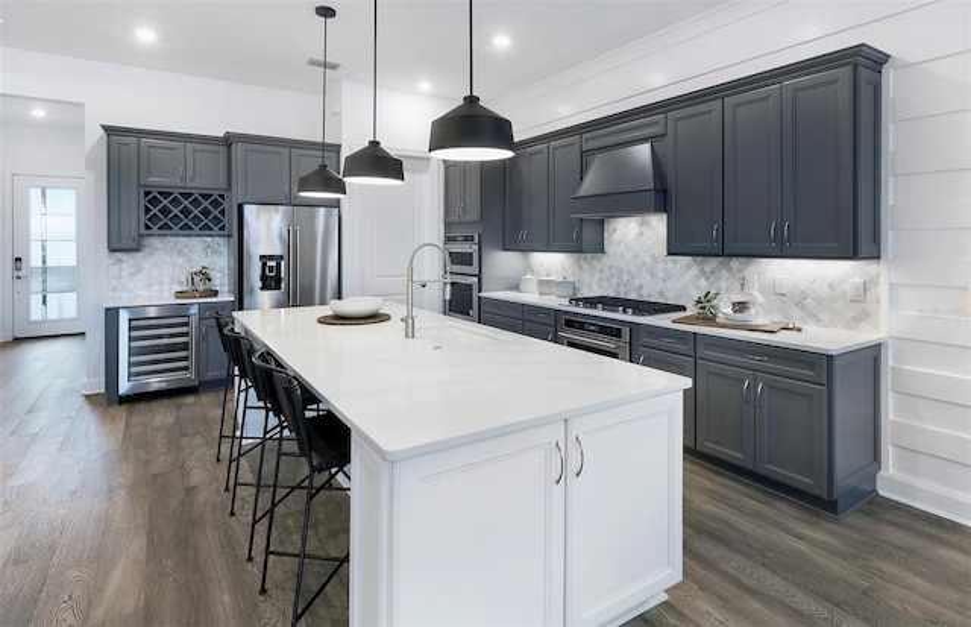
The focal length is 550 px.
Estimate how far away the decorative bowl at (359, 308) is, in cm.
366.4
